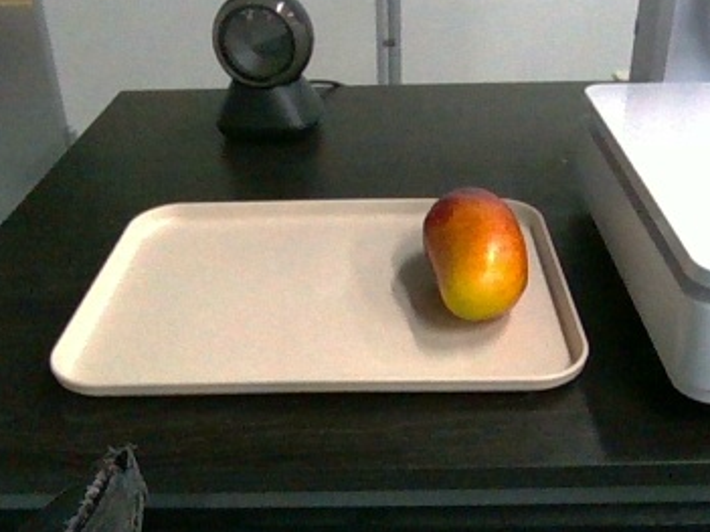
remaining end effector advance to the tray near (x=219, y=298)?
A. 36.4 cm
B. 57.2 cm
A. 36.4 cm
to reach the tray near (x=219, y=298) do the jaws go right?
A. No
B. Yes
A. No
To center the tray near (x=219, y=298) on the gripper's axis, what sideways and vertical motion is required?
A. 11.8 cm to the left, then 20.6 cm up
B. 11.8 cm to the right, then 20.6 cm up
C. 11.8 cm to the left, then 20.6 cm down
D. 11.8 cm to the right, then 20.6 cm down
C. 11.8 cm to the left, then 20.6 cm down
